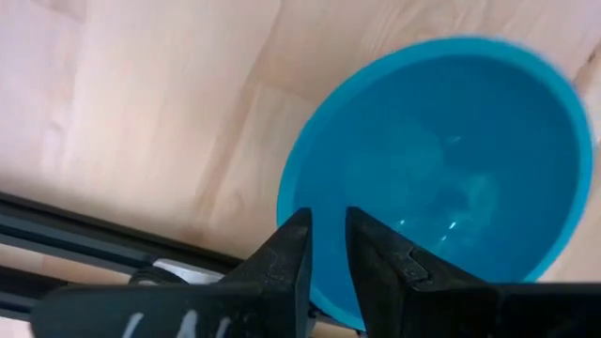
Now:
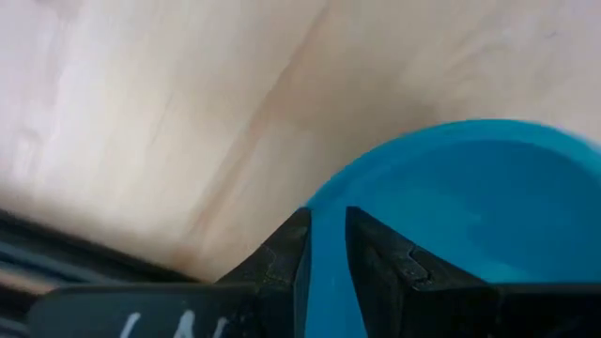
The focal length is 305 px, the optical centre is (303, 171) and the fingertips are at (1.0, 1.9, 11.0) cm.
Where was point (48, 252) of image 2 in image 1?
[76, 231]
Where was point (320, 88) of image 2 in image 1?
[292, 66]
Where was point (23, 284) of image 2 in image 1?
[52, 262]
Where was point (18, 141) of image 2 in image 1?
[45, 136]
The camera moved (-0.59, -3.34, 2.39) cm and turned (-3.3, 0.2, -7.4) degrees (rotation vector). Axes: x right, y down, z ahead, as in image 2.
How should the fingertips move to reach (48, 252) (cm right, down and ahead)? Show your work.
In image 1: (76, 231)
Lens distortion: small
With the camera's turn undone = (76, 231) rotated by (3.3, -0.2, 7.4) degrees = (71, 184)
Shift in y = 184 - 252 = -68 px
Pixels from centre = 184 - 171 = 13 px
Depth = (focal length · move down - pixels from centre · move ahead) / shift = (305 · (-3.34) - 13 · 2.39) / (-68) = (-1018.7 - 31.07) / (-68) = -1049.77 / (-68) = 15.4 cm
Right of the camera ≈ -13.1 cm
Down from the camera ≈ 4.1 cm
Offset = (right, down, depth) - fingertips = (-13.1, 4.1, 15.4) - (1.0, 1.9, 11.0) = (-14.1, 2.2, 4.4) cm
Between the fingers? no
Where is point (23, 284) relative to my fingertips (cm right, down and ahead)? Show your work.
In image 1: (52, 262)
Lens distortion: small
With the camera's turn undone = (52, 262) rotated by (3.3, -0.2, 7.4) degrees = (45, 211)
Shift in y = 211 - 284 = -73 px
Pixels from centre = 211 - 171 = 40 px
Depth = (focal length · move down - pixels from centre · move ahead) / shift = (305 · (-3.34) - 40 · 2.39) / (-73) = (-1018.7 - 95.6) / (-73) = -1114.3 / (-73) = 15.3 cm
Right of the camera ≈ -14.2 cm
Down from the camera ≈ 5.8 cm
Offset = (right, down, depth) - fingertips = (-14.2, 5.8, 15.3) - (1.0, 1.9, 11.0) = (-15.2, 3.9, 4.3) cm
Between the fingers? no
